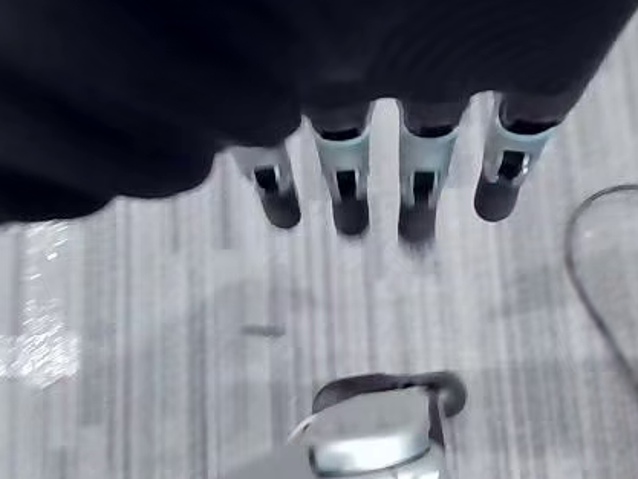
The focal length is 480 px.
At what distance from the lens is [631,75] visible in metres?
0.62

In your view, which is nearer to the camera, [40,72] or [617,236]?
[40,72]

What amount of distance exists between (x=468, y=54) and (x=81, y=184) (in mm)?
75

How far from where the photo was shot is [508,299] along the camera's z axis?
0.61m

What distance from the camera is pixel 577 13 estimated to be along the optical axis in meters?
0.07

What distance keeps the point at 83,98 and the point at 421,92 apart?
0.06 meters

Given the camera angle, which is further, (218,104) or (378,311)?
(378,311)

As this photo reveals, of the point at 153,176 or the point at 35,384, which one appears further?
the point at 35,384

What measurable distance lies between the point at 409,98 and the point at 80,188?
6.7 cm

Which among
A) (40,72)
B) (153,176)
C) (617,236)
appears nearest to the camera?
(40,72)

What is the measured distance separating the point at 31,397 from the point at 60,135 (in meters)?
0.69

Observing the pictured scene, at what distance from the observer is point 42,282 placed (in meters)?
0.66

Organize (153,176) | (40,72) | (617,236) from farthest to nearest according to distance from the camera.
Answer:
(617,236), (153,176), (40,72)

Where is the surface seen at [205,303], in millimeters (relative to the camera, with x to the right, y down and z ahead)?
(-147, 85, 636)

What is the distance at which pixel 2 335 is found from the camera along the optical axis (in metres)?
0.65

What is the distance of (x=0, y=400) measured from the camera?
0.64 meters

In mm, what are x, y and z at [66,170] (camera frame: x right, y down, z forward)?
(-45, -12, 90)

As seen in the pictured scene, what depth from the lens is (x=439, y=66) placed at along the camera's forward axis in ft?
0.28

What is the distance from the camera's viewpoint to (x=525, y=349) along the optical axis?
1.955ft

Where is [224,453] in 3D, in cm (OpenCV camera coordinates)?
(-12.1, 27.6, 61.3)

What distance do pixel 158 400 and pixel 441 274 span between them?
1.317ft

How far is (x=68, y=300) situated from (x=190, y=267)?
0.17 metres

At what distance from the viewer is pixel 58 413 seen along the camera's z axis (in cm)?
63.4
